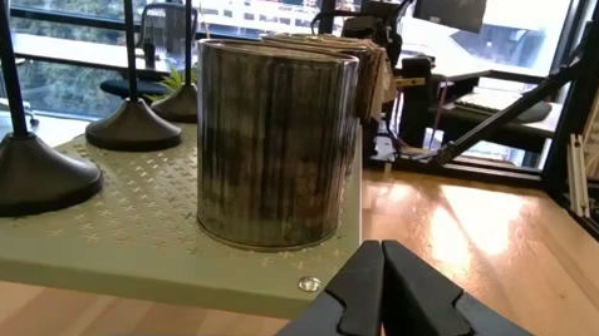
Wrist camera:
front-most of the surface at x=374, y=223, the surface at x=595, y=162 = surface at x=374, y=223
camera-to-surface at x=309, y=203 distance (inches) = 7.5
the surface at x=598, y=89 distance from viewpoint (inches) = 25.5
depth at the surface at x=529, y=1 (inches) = 125.3
